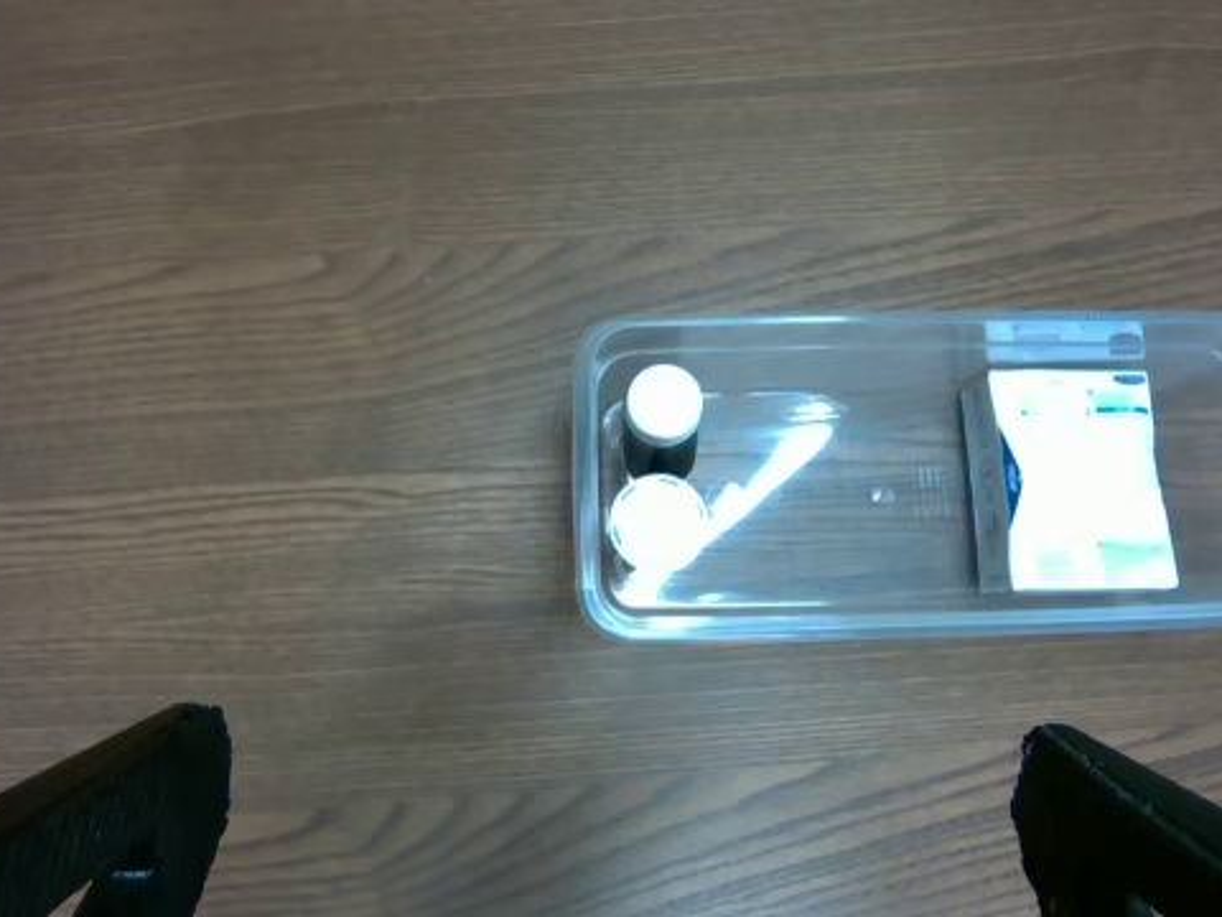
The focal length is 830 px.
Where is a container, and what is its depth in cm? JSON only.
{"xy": [828, 475], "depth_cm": 43.5}
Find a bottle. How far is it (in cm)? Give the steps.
Location: (663, 393)
Edge pixels: (625, 421), (698, 421)
Apparent size = 698 - 625 = 73 px
Actual size ≈ 2.8 cm
Depth = focal length · actual size / apparent size = 830 · 2.8 / 73 = 31.8 cm
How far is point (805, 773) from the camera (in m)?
0.409
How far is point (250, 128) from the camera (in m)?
0.457
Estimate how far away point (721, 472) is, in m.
0.433
